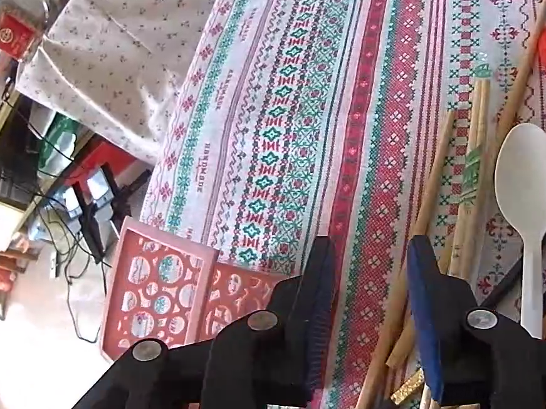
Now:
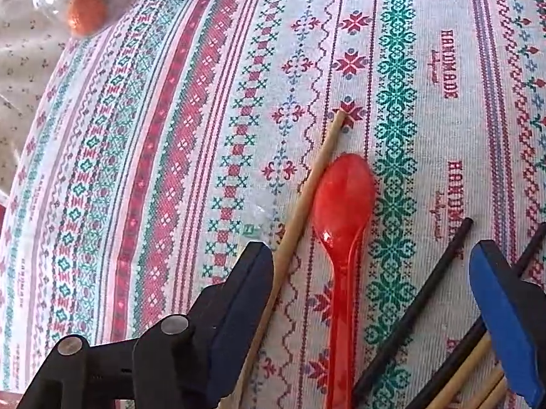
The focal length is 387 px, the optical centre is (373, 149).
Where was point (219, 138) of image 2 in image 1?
[446, 15]
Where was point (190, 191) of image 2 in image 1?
[426, 53]
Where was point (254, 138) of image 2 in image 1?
[478, 14]
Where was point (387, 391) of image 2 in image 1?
out of view
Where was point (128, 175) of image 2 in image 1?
[352, 50]
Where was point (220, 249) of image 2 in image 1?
[463, 89]
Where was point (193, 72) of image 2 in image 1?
out of view
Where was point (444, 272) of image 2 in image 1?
out of view
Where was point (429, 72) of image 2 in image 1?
out of view
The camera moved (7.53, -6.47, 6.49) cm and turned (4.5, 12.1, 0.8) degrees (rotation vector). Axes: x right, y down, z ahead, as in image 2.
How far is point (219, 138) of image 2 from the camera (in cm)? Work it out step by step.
Match in image 1: (446, 15)
Lens distortion: too large to triangulate
Estimated depth ≈ 19.2 cm
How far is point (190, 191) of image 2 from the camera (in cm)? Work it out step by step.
Match in image 1: (426, 53)
Lens distortion: too large to triangulate
Estimated depth ≈ 18.3 cm
